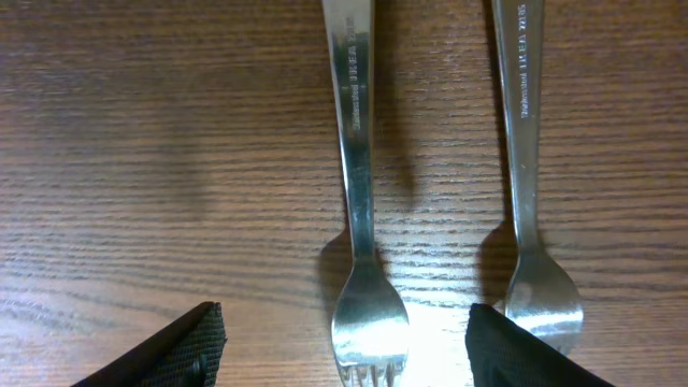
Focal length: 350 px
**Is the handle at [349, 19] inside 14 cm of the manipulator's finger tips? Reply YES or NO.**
YES

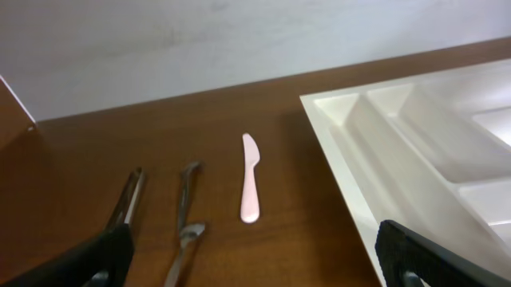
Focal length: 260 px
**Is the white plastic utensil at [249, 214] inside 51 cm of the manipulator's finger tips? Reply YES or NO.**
YES

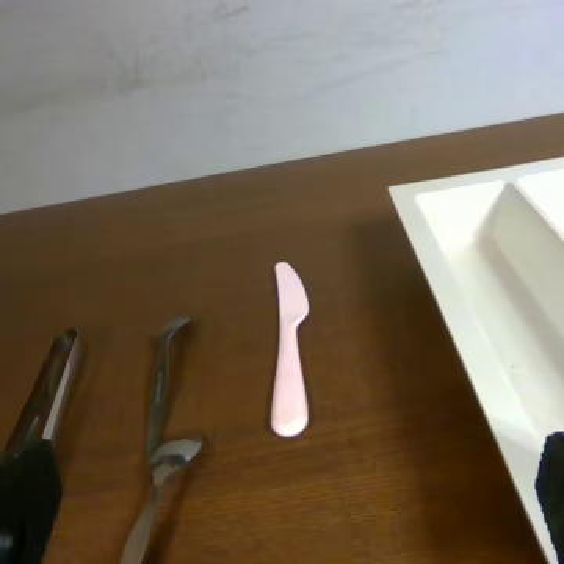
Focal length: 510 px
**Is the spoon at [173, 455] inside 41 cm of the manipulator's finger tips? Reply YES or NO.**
YES

